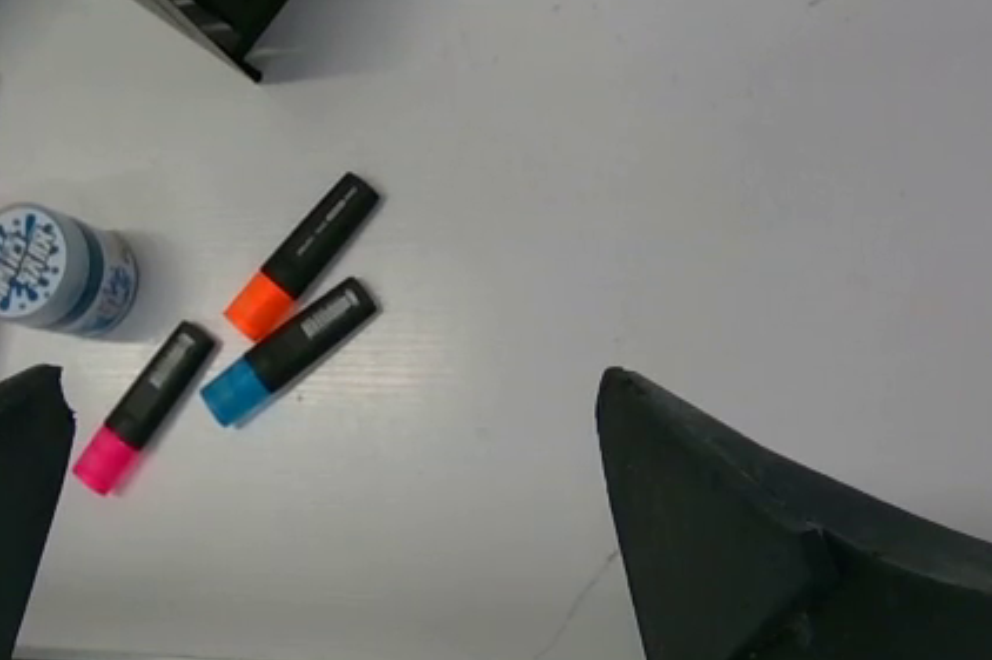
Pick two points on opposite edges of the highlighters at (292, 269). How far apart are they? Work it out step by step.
Real size ≈ 10.6 cm
Endpoints: (238, 333), (367, 183)
Size in pixels = sqrt((367 - 238)^2 + (333 - 183)^2) = 198 px
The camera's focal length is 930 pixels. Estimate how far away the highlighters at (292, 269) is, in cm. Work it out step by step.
Distance from the camera = focal length * real size / size in pixels = 930 * 10.6 / 198 = 49.8 cm
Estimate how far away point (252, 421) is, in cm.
49.9
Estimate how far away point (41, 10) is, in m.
0.584
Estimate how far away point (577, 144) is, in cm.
47.9
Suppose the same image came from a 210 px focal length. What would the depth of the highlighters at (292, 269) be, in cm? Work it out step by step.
Distance from the camera = focal length * real size / size in pixels = 210 * 10.6 / 198 = 11.2 cm
